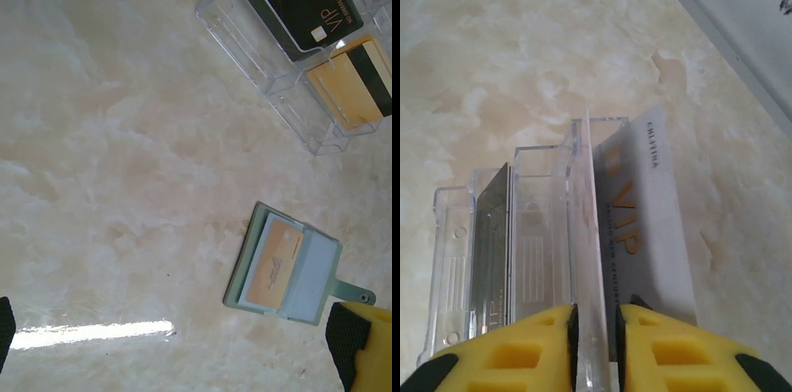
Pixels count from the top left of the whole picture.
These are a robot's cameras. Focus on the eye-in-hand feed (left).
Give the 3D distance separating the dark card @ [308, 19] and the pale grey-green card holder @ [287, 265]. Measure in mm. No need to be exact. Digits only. 228
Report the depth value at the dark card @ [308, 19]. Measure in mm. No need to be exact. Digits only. 256
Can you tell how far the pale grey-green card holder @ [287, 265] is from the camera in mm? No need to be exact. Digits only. 346
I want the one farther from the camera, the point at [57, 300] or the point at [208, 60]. point at [208, 60]
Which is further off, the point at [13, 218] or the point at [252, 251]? point at [252, 251]
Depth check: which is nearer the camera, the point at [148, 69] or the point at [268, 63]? point at [148, 69]
